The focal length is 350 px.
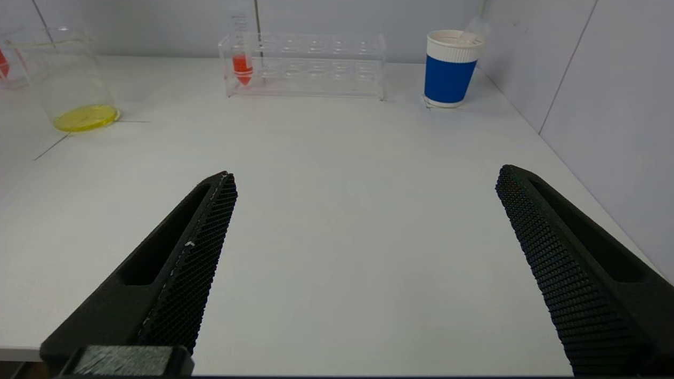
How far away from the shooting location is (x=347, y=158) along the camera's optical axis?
0.395 meters

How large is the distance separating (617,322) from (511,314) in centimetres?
19.4

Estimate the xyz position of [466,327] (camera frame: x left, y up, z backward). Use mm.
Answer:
(-88, -93, -232)

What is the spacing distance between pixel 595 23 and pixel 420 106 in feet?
0.713

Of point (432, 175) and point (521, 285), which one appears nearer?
point (521, 285)

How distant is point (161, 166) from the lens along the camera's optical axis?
0.377 meters

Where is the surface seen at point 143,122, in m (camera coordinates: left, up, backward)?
(0.255, 0.088, -0.457)

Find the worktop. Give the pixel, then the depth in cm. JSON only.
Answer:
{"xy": [342, 184], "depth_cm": 35.6}

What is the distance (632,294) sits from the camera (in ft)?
0.231

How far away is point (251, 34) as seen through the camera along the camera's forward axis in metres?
0.614

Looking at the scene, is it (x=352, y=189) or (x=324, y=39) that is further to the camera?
(x=324, y=39)

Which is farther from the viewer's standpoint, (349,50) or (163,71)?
(349,50)

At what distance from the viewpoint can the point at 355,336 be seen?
226 mm

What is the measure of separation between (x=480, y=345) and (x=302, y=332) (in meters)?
0.116

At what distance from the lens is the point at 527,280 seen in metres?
0.263

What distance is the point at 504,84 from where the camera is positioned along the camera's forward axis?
552 mm

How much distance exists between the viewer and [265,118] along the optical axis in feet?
1.544

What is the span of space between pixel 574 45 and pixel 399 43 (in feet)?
1.081
